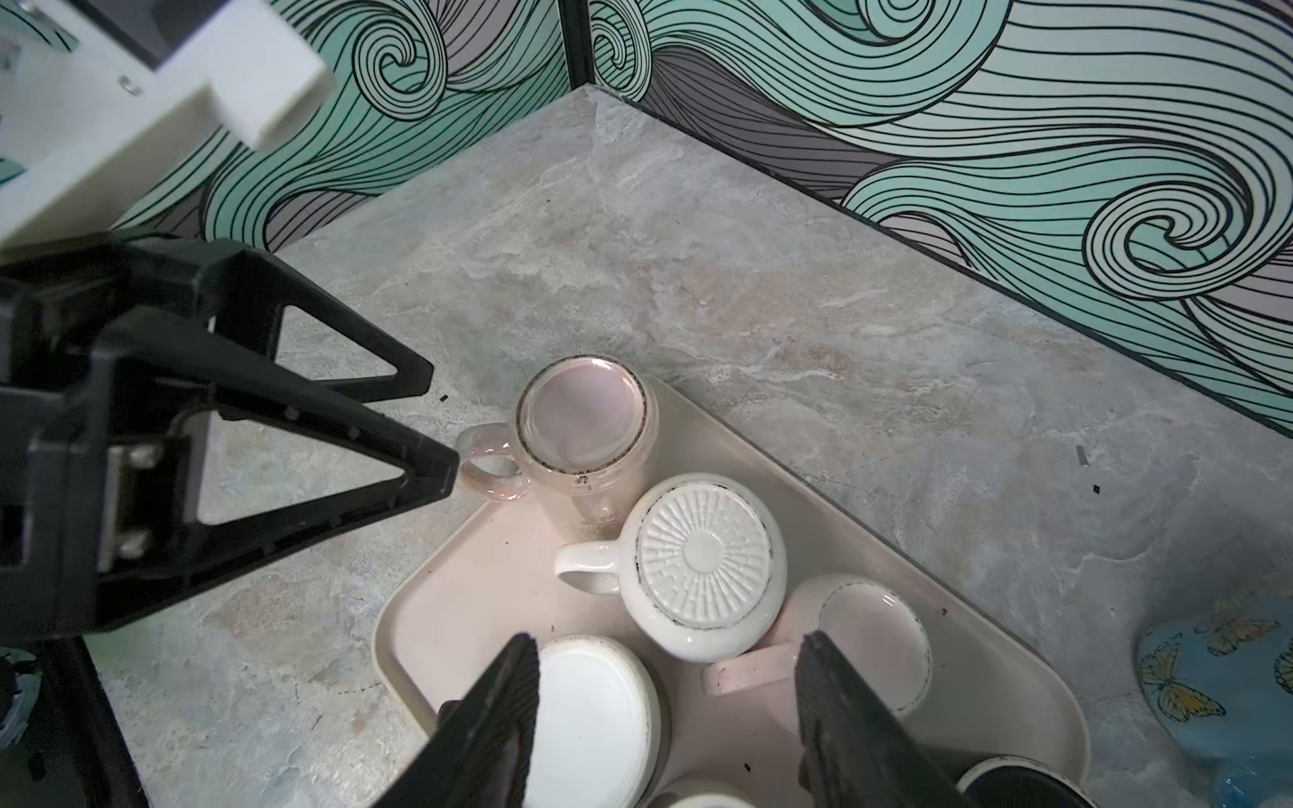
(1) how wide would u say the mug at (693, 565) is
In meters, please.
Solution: 0.090 m
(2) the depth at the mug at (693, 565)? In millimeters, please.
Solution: 240 mm
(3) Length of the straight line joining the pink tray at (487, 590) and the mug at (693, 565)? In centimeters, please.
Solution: 16.2 cm
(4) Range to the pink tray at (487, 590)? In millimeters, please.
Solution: 313 mm
